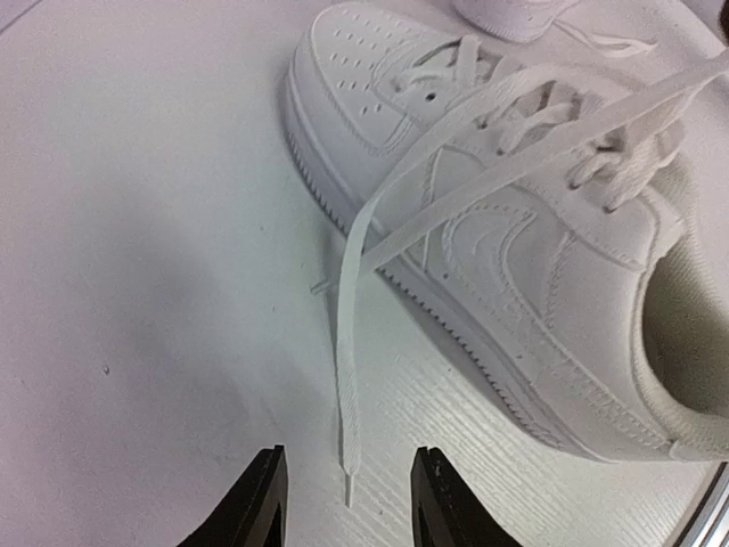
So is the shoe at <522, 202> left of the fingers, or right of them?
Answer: I'd say right.
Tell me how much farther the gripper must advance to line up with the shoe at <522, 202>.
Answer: About 4.7 centimetres along the axis.
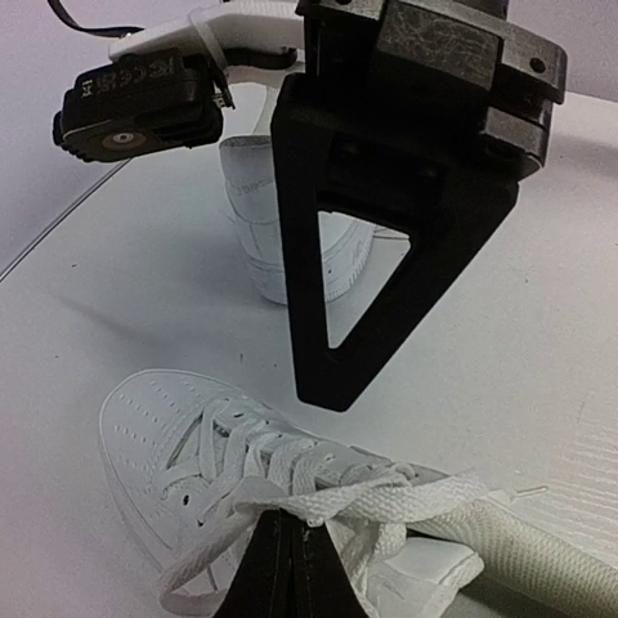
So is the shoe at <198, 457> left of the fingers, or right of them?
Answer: I'd say left.
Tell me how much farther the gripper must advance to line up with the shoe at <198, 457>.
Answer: About 5.3 centimetres along the axis.
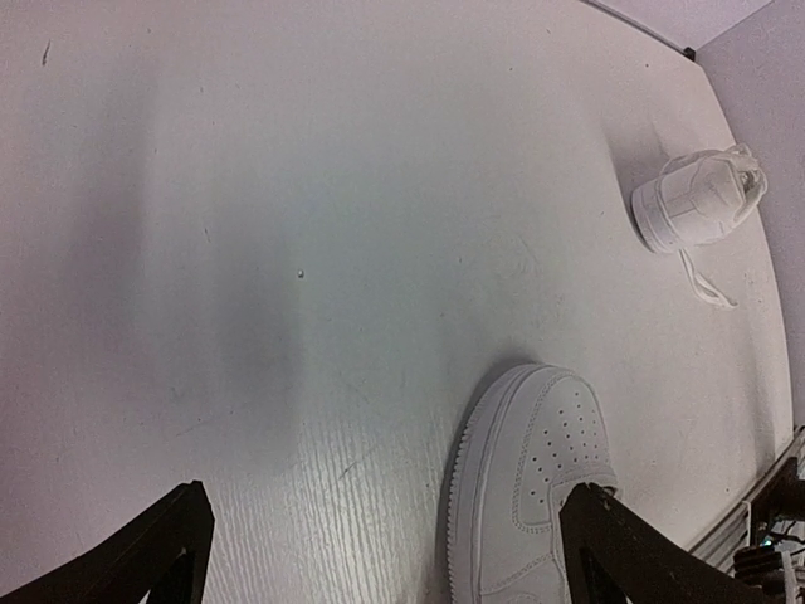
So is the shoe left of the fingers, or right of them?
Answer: I'd say right.
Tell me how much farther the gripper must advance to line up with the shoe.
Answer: About 11.6 centimetres along the axis.
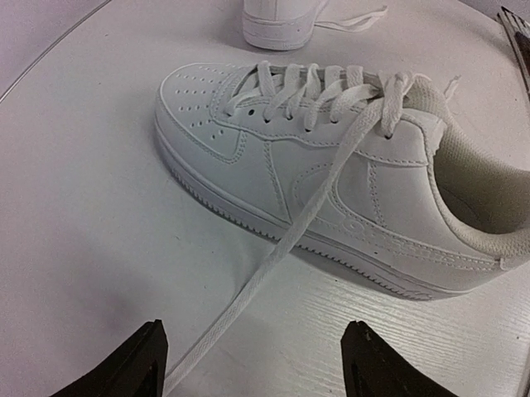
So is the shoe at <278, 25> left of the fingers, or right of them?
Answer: I'd say right.
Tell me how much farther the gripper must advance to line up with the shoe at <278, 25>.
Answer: About 23.2 centimetres along the axis.
